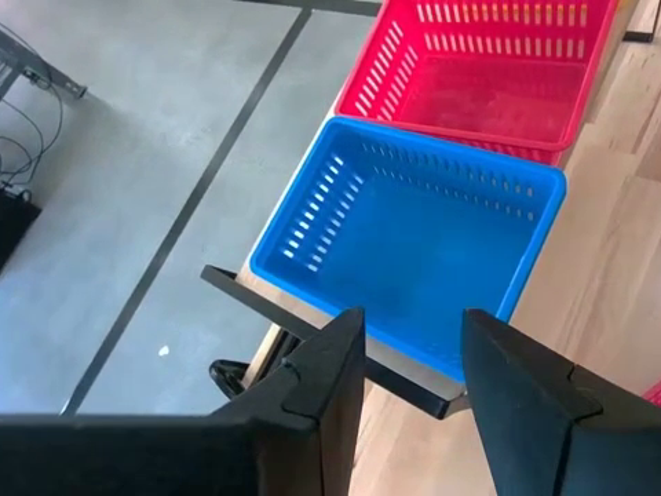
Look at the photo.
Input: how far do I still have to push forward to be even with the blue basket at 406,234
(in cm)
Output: 20.4 centimeters
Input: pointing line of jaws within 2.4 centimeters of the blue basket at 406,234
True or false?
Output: False
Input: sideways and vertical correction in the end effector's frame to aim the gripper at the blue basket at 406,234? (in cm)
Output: 0.8 centimeters to the right / 4.1 centimeters down
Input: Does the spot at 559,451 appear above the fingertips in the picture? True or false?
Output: False
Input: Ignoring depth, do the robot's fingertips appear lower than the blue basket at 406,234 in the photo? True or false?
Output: True
